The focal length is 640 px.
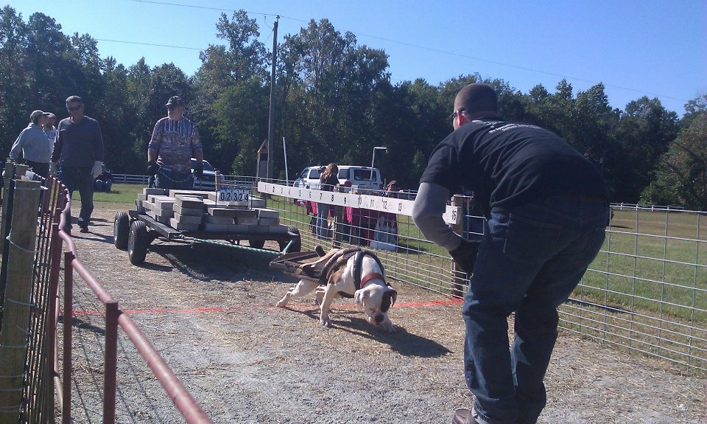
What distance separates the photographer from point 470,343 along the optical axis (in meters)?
2.76

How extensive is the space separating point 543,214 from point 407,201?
4.93m

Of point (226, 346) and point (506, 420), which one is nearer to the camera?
point (506, 420)

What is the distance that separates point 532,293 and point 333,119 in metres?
50.4

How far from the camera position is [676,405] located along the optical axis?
4180 mm

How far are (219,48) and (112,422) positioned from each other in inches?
2383

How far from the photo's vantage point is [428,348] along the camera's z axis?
17.1 feet

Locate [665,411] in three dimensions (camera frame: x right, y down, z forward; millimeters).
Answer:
(1976, 1260, 4082)

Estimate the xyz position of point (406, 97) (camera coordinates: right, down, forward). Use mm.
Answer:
(4450, -9647, 54438)

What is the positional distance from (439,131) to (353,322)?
49.3m

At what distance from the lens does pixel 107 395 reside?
1996mm

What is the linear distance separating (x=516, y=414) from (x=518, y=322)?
41cm

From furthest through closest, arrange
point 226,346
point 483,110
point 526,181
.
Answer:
point 226,346
point 483,110
point 526,181

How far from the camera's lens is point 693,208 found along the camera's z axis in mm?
42312

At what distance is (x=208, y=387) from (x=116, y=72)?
55.2 m

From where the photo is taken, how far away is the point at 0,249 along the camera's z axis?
4.66m

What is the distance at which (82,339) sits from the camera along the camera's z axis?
473cm

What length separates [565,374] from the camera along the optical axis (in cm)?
471

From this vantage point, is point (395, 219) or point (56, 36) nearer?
point (395, 219)

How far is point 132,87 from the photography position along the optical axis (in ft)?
184

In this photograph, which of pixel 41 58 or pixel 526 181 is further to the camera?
pixel 41 58

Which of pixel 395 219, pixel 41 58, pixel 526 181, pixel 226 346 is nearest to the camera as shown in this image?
pixel 526 181

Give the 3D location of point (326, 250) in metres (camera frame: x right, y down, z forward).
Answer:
(-0.43, 0.61, 10.29)
